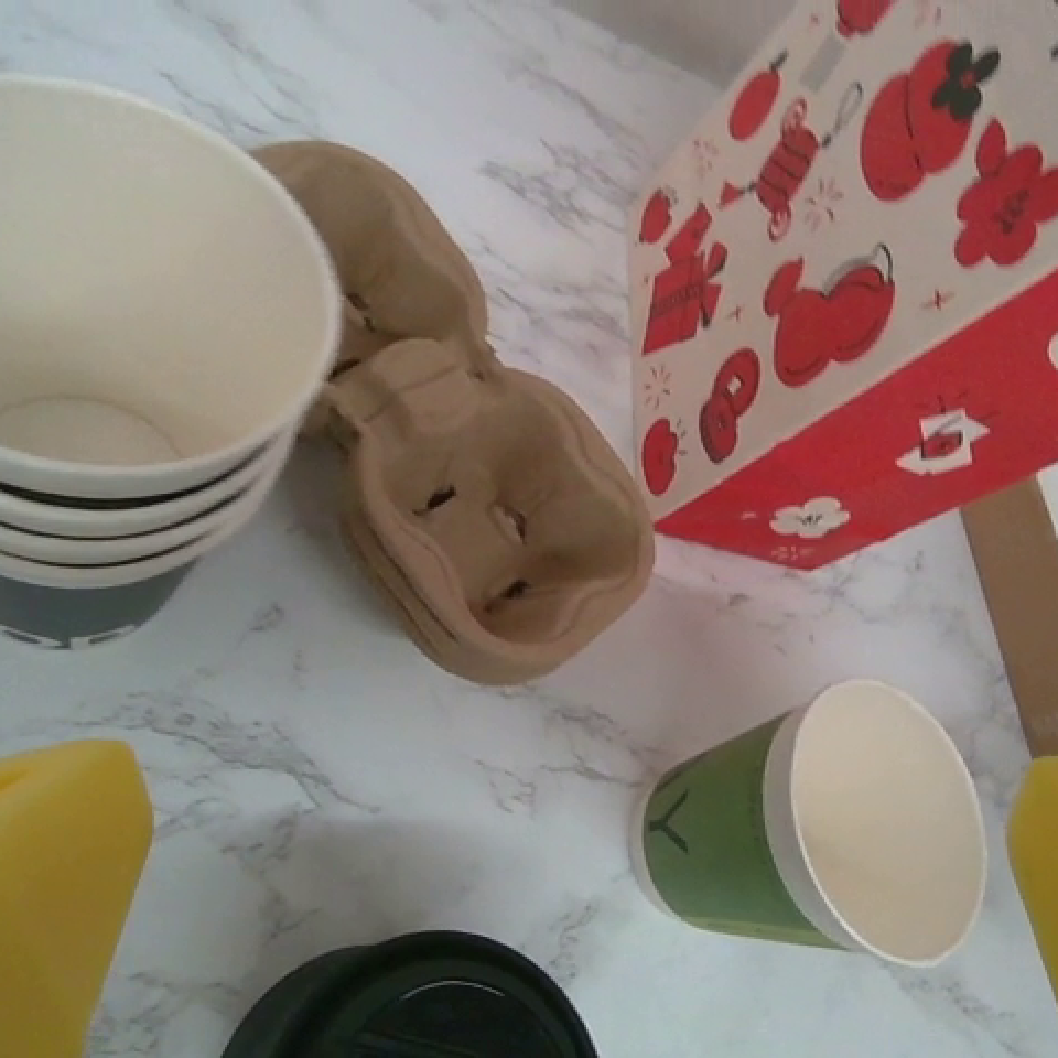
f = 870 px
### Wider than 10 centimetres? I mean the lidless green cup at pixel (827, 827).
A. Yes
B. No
B

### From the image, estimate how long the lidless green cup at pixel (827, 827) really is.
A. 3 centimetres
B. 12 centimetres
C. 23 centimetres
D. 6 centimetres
B

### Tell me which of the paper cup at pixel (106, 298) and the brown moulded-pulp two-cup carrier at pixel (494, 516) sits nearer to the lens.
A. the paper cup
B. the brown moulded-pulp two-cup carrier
A

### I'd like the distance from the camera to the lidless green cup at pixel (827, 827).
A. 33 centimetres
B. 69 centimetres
A

